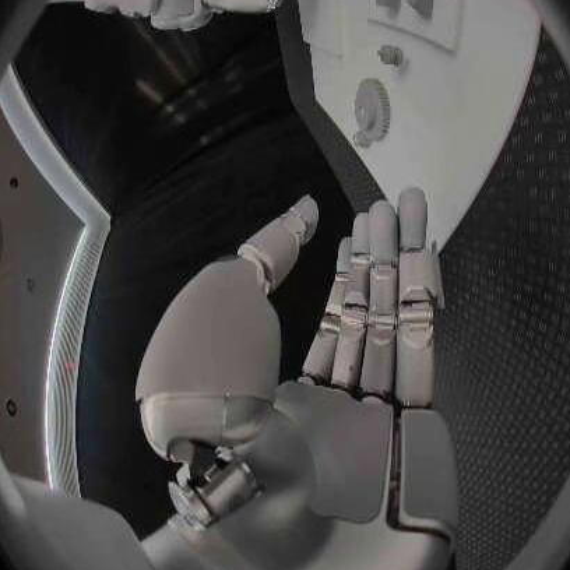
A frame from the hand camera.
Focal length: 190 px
Query: Which sits in front relative to the camera, the gear at pixel (370,112) or the surface at (324,126)? Write "null" for anything that's not in the picture.
Result: the gear at pixel (370,112)
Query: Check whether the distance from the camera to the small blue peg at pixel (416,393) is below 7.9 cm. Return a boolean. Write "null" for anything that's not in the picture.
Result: null
